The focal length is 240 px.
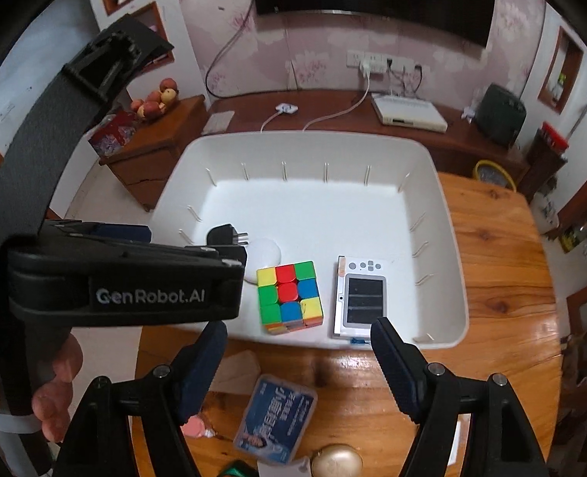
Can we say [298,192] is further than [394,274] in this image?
Yes

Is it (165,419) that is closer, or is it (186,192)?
(165,419)

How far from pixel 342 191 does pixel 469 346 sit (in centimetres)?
25.9

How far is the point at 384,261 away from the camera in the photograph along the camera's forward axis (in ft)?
0.779

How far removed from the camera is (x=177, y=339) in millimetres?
235

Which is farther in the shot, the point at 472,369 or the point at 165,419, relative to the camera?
the point at 472,369

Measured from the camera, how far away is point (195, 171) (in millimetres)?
292

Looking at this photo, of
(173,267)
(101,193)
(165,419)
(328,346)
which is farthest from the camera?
(101,193)

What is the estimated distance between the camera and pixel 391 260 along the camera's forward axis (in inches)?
10.30

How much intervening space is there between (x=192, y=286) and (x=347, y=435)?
0.221m

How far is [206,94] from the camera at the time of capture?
989 millimetres

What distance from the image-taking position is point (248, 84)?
1.021 metres

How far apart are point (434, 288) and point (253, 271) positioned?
18.9 centimetres

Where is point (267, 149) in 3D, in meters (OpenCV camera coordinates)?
(-0.034, -0.115, 0.291)

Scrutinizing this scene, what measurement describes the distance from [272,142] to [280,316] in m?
0.207

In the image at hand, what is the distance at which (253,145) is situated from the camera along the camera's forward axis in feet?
0.938

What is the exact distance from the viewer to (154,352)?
0.227 metres

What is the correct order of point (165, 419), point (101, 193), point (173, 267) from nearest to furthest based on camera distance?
point (165, 419) → point (173, 267) → point (101, 193)

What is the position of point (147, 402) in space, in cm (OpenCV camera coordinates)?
(-4.7, 5.0, 5.1)

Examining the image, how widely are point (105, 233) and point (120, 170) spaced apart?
107.8 centimetres

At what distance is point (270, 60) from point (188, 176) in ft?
3.255

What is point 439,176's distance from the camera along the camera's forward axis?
0.326 meters

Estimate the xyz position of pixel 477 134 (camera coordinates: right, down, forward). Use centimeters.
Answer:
(88.2, -53.2, 82.4)
